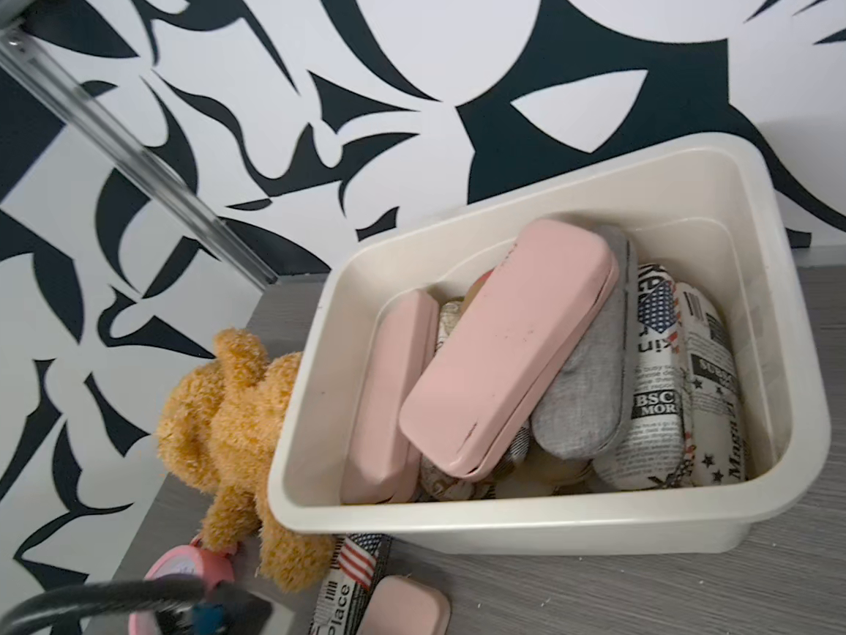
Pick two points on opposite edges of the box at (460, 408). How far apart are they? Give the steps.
True size ~ 32.4 cm
Edge pixels: (273, 459), (806, 316)
Size in pixels = sqrt((806 - 273)**2 + (459 - 316)**2) = 552 px
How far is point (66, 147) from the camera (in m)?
0.603
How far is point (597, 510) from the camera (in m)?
0.230
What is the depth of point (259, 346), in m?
0.538
